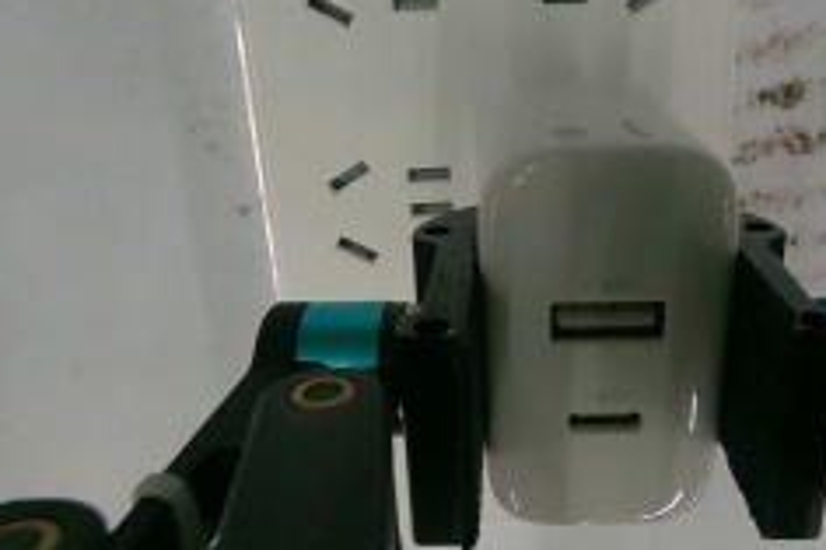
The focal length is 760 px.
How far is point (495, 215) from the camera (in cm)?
9.3
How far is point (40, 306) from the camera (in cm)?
16.9
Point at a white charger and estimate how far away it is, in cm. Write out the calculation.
Location: (607, 236)
Edges: (488, 304), (726, 304)
Size in pixels = 726 - 488 = 238 px
Physical size ~ 3.0 cm
Depth = focal length * physical size / size in pixels = 760 * 3.0 / 238 = 9.6 cm
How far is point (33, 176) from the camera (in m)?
0.160
